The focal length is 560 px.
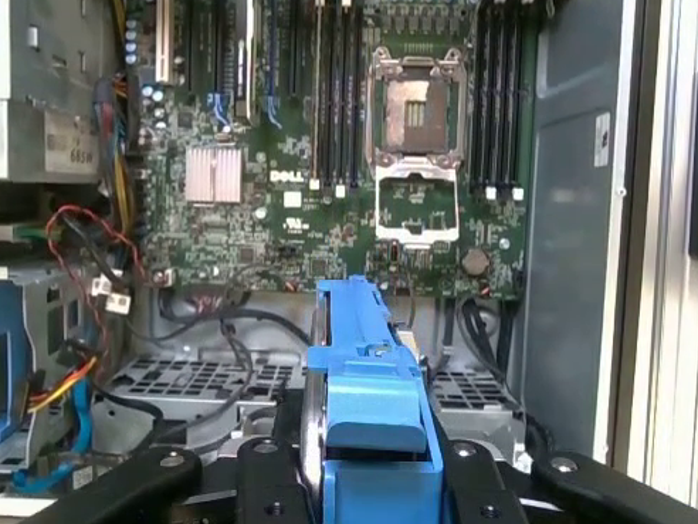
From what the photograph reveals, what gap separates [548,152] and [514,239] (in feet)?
0.244

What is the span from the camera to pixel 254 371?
436 millimetres

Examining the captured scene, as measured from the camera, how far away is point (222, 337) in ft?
1.527

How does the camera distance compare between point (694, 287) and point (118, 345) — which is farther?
point (694, 287)

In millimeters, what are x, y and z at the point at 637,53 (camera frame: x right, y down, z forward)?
(151, -109, 294)

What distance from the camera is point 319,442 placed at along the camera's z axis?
0.108m

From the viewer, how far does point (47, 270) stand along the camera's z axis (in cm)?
33.7

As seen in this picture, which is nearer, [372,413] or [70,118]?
[372,413]

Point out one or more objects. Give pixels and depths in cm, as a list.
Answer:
- motherboard (336,149): 43.7 cm

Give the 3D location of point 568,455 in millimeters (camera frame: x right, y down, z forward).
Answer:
(41, 36, 108)

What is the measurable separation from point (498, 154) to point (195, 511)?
39.4 cm

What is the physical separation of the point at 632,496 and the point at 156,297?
0.420 m

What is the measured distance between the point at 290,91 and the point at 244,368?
0.726 ft

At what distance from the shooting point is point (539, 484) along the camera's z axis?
0.346ft

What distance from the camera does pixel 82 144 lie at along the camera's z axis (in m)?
0.379

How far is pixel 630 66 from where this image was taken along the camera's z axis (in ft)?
0.969

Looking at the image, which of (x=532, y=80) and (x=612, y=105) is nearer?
(x=612, y=105)

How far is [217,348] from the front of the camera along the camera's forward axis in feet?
1.534
